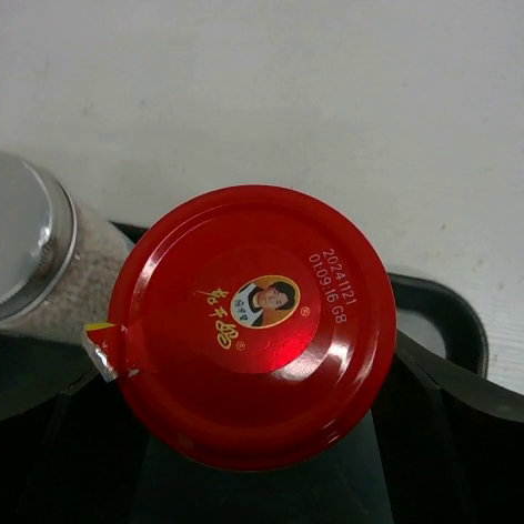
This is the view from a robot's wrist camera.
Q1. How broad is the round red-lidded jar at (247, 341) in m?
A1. I'd say 0.061 m.

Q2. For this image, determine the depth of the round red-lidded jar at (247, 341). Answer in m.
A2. Roughly 0.089 m from the viewpoint.

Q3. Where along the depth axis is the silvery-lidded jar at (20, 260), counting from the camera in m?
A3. I'd say 0.135 m.

